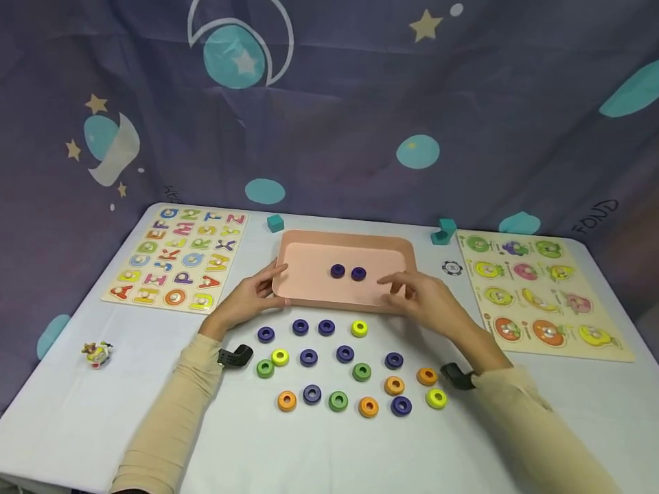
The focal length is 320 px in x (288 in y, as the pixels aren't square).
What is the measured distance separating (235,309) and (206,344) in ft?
0.256

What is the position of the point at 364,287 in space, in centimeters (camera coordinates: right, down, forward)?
(6.8, 8.7, 64.0)

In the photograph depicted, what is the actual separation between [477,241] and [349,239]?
0.888ft

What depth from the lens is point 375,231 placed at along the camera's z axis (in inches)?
30.02

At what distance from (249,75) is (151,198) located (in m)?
0.429

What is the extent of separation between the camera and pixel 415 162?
0.626 meters

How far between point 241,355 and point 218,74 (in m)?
0.498

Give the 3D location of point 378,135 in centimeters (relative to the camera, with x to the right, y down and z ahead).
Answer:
(8.5, -21.9, 58.2)

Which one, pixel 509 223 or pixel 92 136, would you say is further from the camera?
pixel 509 223

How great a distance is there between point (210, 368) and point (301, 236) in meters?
0.356

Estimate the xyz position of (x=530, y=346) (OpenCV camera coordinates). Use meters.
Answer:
(0.331, 0.183, 0.579)

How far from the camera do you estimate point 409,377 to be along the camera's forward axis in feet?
1.721

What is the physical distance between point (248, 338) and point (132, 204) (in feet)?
1.494

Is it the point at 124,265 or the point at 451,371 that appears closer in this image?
the point at 451,371

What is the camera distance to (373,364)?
532 millimetres

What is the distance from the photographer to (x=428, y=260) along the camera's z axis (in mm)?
696

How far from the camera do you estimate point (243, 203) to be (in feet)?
2.434

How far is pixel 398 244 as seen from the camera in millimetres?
725

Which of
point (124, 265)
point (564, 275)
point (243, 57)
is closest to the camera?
point (243, 57)

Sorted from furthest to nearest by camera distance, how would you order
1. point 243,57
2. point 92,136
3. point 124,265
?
point 124,265 > point 92,136 > point 243,57

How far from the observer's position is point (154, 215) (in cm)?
72.2

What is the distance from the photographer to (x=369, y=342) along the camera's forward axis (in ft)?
1.844

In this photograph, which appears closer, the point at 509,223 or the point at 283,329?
the point at 283,329
